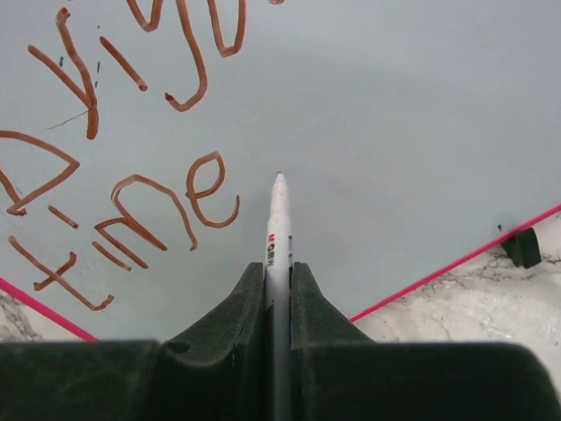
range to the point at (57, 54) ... 7 inches
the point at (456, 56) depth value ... 8 inches
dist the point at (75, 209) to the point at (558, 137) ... 12 inches
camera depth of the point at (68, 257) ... 8 inches
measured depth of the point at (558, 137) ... 10 inches
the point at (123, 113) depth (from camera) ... 7 inches
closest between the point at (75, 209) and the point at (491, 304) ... The point at (75, 209)
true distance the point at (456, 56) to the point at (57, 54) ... 7 inches
